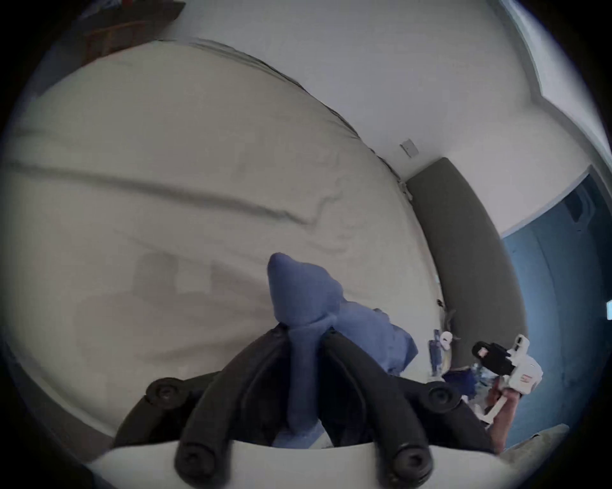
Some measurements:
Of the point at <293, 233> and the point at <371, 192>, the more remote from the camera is the point at <371, 192>.
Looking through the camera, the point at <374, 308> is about 37.3 centimetres away.
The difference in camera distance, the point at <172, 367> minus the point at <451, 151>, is -96.7 centimetres.
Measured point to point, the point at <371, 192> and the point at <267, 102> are 52.2 centimetres apart.
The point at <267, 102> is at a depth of 47.7 centimetres.
